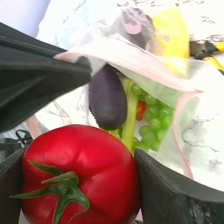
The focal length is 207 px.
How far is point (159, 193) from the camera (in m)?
0.094
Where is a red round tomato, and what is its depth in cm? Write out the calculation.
Position in the image: (80, 179)
Endpoints: (22, 158), (136, 215)
Apparent span = √((136 − 22)² + (215 − 158)²) = 127 px
Physical span ≈ 7.4 cm
Distance = focal length × physical span ÷ apparent span = 207 × 7.4 ÷ 127 = 12.1 cm
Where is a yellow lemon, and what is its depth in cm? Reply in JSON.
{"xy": [169, 31], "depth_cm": 27.5}
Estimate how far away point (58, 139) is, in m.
0.117
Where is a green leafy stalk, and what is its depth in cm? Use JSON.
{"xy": [130, 116], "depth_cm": 26.9}
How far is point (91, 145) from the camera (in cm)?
11.5
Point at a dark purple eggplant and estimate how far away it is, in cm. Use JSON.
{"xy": [107, 97], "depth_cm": 25.5}
